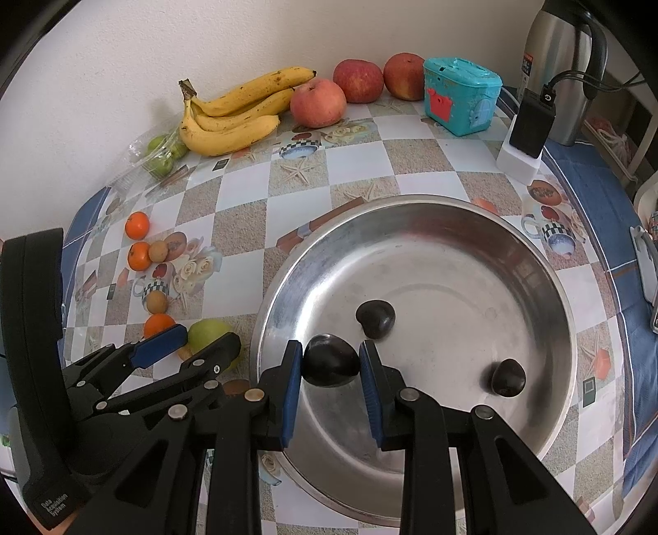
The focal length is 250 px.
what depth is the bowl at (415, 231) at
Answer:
About 19.0 centimeters from the camera.
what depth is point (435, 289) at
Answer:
About 18.2 centimeters from the camera.
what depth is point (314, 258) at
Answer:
About 18.3 centimeters from the camera.
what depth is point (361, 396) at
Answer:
About 16.5 centimeters from the camera.
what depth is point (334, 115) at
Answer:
About 26.2 centimeters from the camera.
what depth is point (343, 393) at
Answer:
About 16.8 centimeters from the camera.
